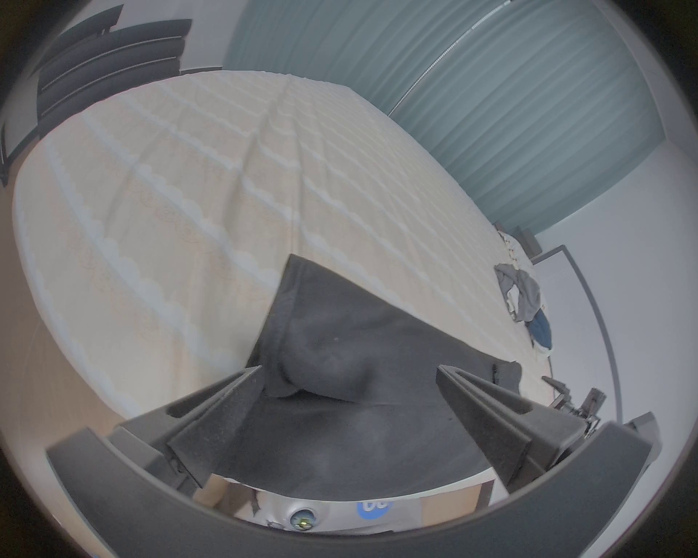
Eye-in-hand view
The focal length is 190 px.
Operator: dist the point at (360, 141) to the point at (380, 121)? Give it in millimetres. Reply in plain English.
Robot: The point at (360, 141) and the point at (380, 121) sit about 465 mm from each other.
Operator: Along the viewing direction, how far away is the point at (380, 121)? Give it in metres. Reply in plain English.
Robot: From the lens, the point at (380, 121) is about 0.683 m away.
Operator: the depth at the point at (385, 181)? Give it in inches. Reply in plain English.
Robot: Measured from the camera, the point at (385, 181) is 14.7 in away.
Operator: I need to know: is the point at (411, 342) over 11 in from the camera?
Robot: No
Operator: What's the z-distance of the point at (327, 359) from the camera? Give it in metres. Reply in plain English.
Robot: The point at (327, 359) appears at a camera distance of 0.135 m.
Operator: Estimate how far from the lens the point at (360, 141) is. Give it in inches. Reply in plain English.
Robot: The depth of the point at (360, 141) is 16.1 in.
